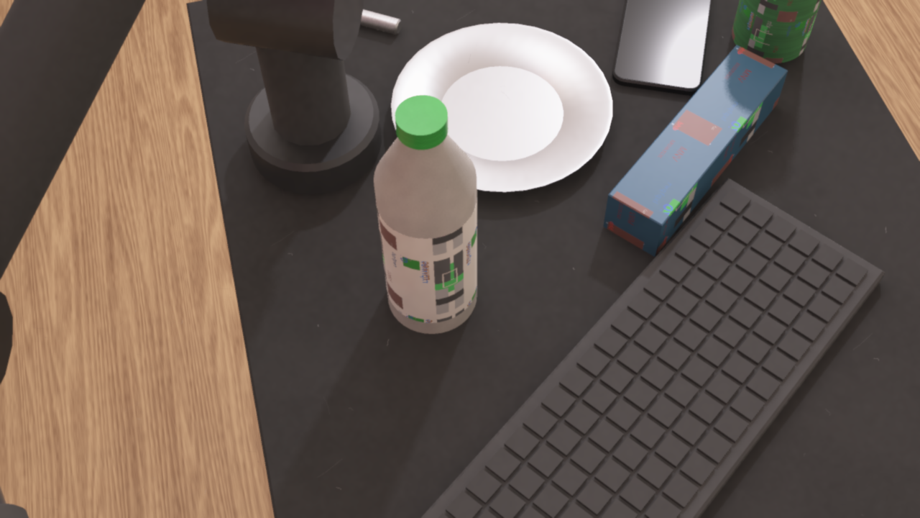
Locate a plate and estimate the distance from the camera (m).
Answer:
(513,101), 0.908 m

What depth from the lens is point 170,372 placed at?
160.2cm

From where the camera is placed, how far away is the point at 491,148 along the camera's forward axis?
88.3 centimetres

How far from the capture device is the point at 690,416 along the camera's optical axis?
0.743 metres

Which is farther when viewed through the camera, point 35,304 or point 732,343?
point 35,304

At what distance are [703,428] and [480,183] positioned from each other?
0.243 m

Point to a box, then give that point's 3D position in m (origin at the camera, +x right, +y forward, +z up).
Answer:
[693, 150], at (0.168, 0.833, 0.078)

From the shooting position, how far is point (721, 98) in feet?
2.820

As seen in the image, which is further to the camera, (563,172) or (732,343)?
(563,172)

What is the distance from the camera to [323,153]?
2.764 ft

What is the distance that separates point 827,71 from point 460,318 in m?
0.374

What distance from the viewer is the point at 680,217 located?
0.832m

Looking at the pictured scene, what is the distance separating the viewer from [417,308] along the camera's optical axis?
77.2 cm

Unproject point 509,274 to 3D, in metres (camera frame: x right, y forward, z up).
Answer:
(0.036, 0.825, -0.011)

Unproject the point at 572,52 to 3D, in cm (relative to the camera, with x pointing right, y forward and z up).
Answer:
(9.0, 92.3, 16.4)

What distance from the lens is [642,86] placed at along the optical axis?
915mm

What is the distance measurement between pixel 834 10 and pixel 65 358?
135.8cm

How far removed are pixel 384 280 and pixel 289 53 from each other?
171 mm

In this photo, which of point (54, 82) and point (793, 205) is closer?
point (54, 82)
